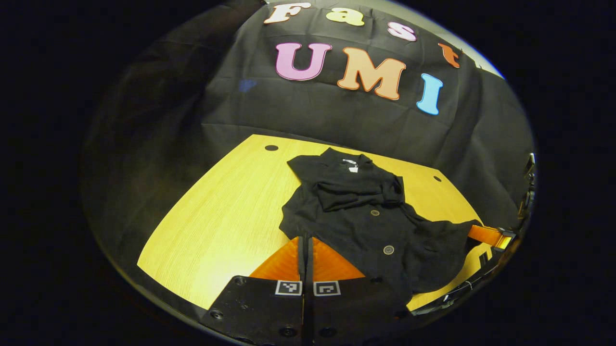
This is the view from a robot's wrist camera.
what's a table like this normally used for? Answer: Working or putting things on.
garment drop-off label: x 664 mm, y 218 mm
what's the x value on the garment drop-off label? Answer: The drop-off x value is 664 mm.
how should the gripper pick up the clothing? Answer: Pinch a fabric edge, lift gently.
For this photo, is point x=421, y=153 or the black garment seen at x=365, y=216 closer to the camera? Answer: The black garment seen at x=365, y=216
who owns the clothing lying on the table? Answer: Can't tell who owns it from the photo.
